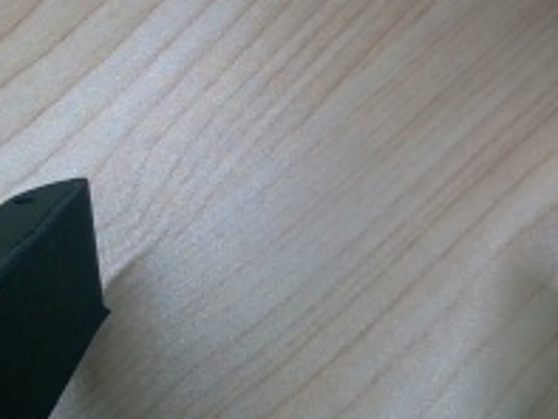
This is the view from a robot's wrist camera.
Say which is nearer to the lens: the surface at (211, 394) or the surface at (525, 24). -> The surface at (211, 394)
Is the gap between the camera and the surface at (7, 103) smaller than 0.25 m? -> Yes
What depth would a depth sensor at the camera report for the surface at (457, 261)? Measure in meters. -> ~0.105 m
Depth to the surface at (111, 49), please. Measure in meters. -> ~0.126 m
Range to the surface at (117, 233)? Measure in meters. -> ~0.109 m
Given 0.24 m, is the surface at (123, 310) nearer the camera than that? -> Yes
